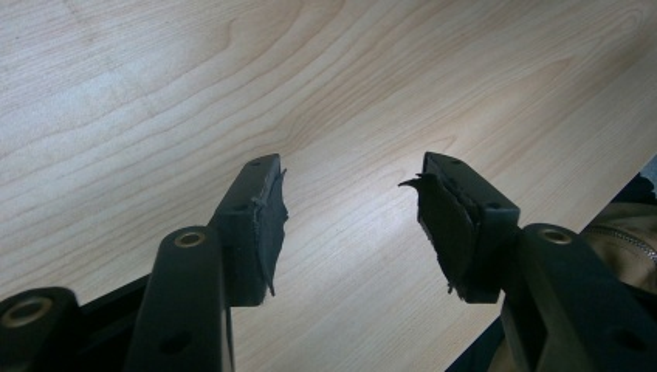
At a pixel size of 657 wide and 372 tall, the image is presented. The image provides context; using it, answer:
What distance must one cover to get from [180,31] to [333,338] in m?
0.197

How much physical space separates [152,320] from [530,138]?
289mm

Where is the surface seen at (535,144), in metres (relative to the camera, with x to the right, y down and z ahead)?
(0.164, -0.033, 0.266)

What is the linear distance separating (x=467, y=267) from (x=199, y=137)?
154 millimetres

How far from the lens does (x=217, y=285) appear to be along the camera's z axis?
0.062 meters

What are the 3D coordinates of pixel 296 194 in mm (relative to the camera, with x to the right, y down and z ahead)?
(-19, 5, 200)

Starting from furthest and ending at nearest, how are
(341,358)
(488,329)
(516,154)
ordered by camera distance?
(488,329) > (516,154) > (341,358)

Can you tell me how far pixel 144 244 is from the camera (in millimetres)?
172

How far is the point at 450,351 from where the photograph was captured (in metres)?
0.226

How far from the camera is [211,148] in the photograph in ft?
0.612

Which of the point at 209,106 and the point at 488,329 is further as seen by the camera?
the point at 488,329

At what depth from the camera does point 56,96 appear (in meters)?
0.165

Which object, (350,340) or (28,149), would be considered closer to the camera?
(28,149)

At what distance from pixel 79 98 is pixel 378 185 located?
0.561 feet

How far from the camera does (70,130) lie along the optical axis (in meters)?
0.166

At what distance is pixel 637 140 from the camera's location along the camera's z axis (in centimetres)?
30.8

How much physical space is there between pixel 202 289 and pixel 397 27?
22.5 centimetres

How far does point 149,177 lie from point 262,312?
0.312ft

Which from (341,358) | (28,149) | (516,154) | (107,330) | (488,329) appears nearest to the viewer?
(107,330)

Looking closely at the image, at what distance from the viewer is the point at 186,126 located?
183 millimetres

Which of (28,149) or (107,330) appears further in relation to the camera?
(28,149)

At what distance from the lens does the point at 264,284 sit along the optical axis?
86 mm

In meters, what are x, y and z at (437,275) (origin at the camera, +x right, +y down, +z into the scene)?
(0.074, 0.060, 0.227)
